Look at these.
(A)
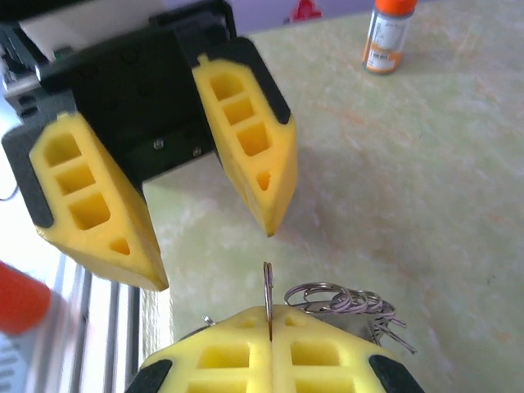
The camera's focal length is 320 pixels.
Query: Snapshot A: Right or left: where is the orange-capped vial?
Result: Right
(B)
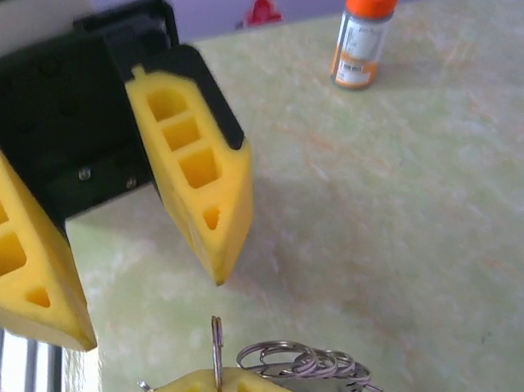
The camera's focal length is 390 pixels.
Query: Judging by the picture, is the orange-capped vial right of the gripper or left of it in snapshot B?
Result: Right
